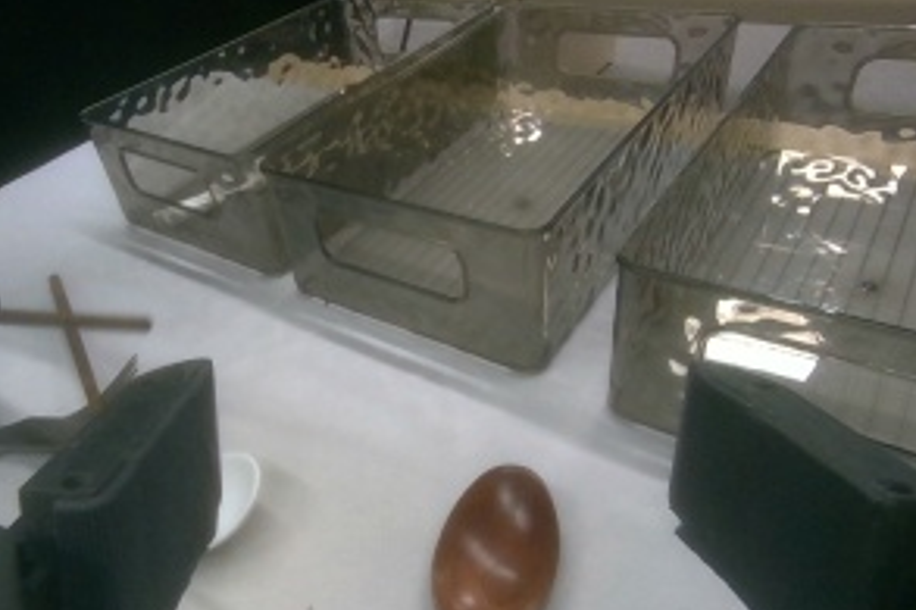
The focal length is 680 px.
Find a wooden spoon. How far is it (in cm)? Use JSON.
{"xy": [489, 583], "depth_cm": 22.1}
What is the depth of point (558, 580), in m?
0.234
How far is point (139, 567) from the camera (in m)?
0.069
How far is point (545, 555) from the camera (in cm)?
22.5
